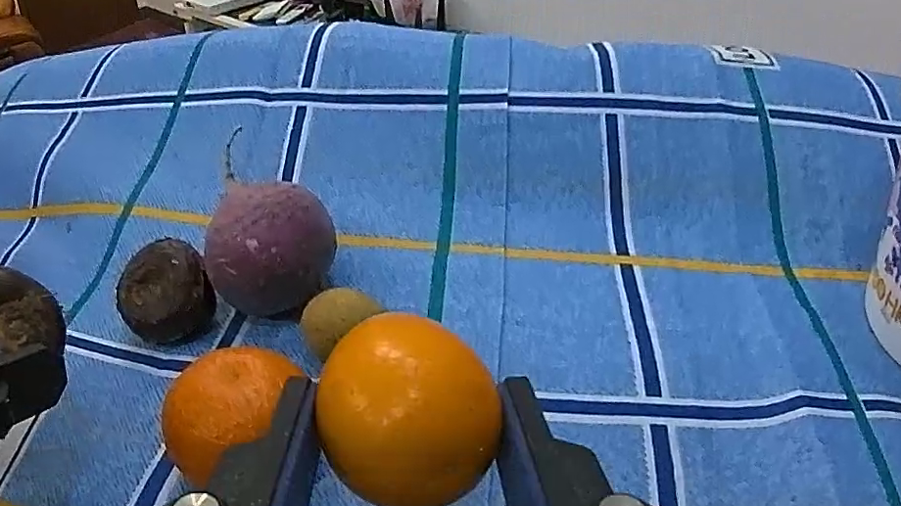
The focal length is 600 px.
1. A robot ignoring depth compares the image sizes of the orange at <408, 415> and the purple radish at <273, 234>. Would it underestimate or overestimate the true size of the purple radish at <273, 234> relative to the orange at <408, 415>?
underestimate
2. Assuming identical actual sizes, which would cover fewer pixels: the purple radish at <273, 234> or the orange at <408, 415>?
the purple radish
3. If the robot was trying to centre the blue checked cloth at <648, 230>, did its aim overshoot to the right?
no
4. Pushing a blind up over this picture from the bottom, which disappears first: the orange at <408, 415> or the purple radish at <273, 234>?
the orange
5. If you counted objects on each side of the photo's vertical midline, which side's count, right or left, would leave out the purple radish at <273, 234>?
right
